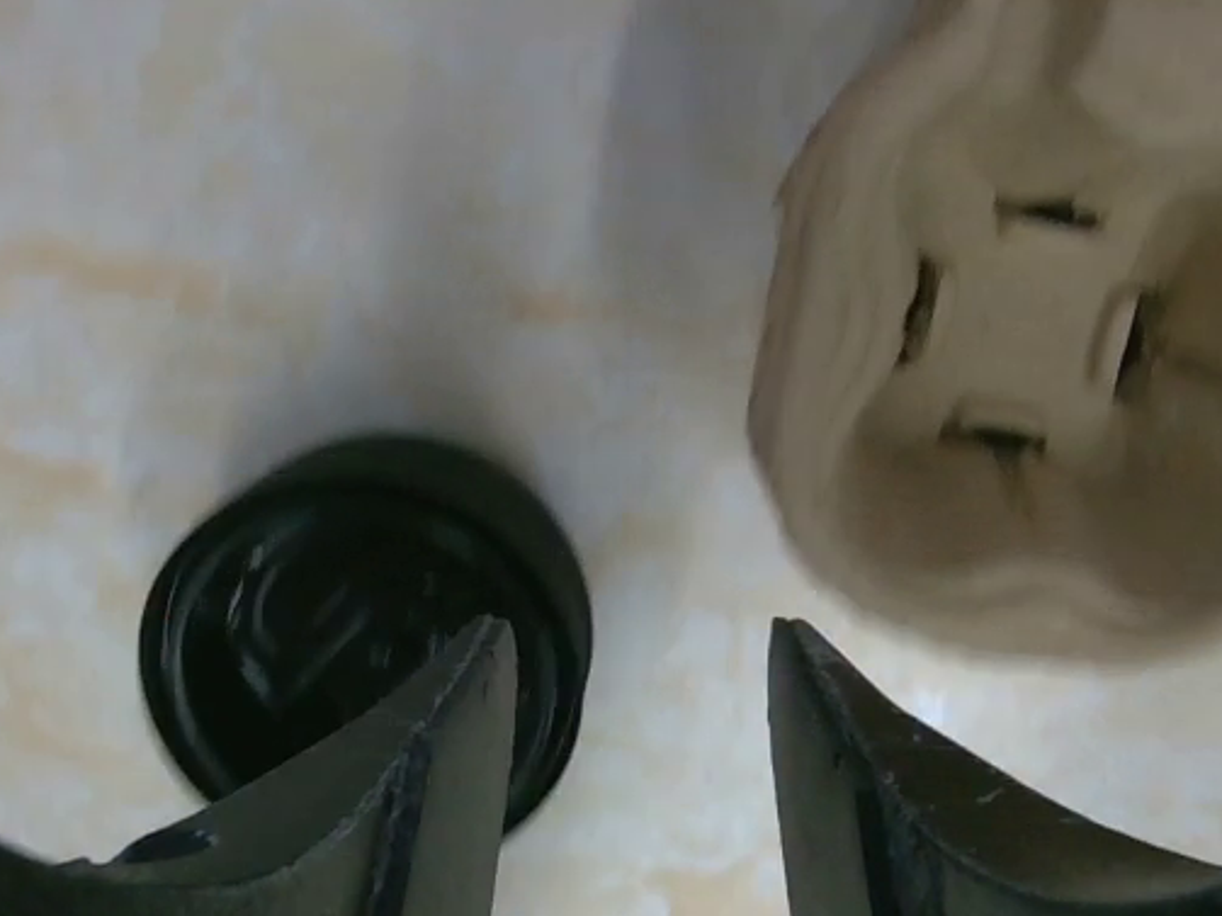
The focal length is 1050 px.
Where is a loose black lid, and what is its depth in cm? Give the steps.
Pixel: (321, 608)
Edge pixels: (145, 602), (590, 643)
Apparent size = sqrt((590 - 145)^2 + (643 - 602)^2) = 447 px
Physical size: about 8.9 cm
Depth = focal length * physical size / apparent size = 1050 * 8.9 / 447 = 20.9 cm
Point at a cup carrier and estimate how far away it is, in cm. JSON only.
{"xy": [1099, 343], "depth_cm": 21.2}
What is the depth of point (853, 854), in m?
0.088
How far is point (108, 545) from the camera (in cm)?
25.5
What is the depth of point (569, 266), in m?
0.236
